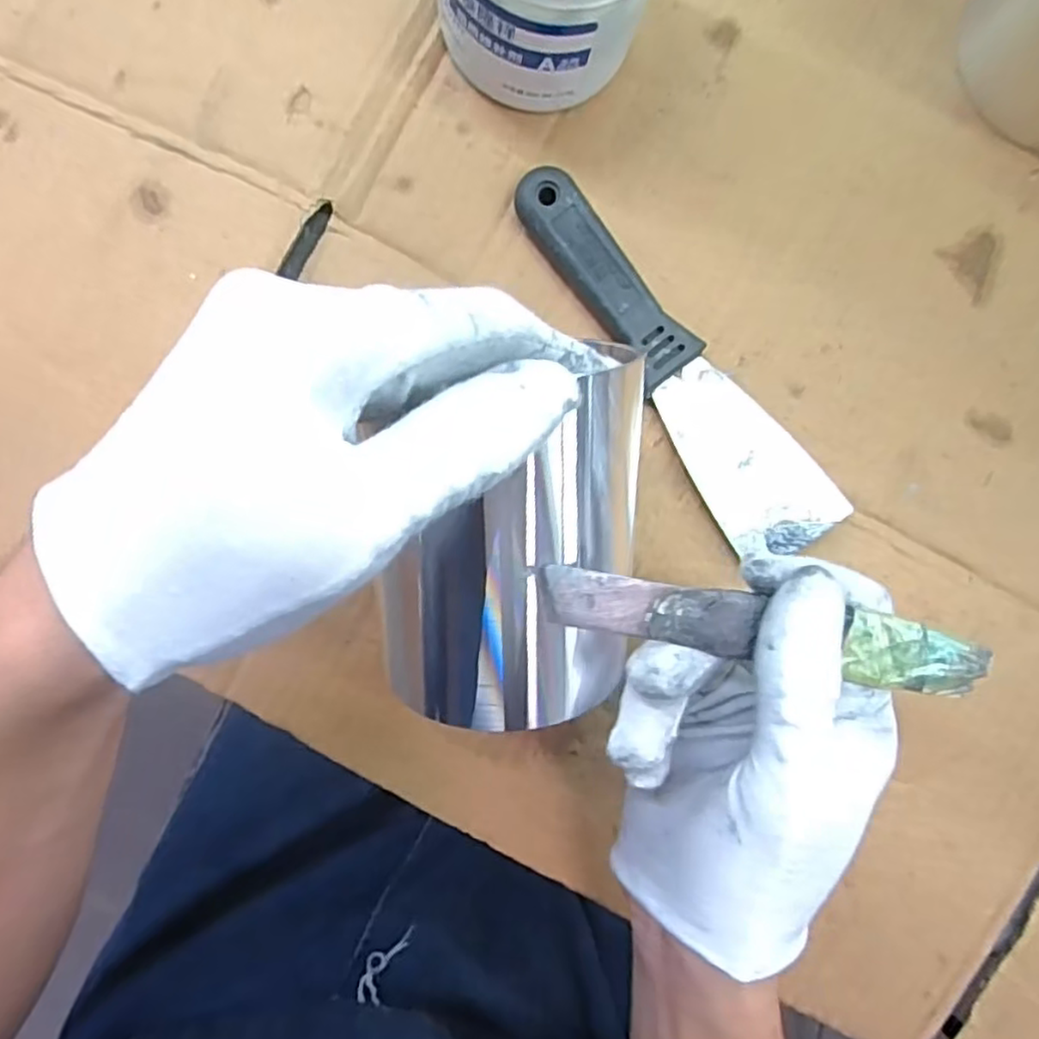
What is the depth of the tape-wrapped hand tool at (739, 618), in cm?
20.0
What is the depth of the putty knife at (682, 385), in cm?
28.2
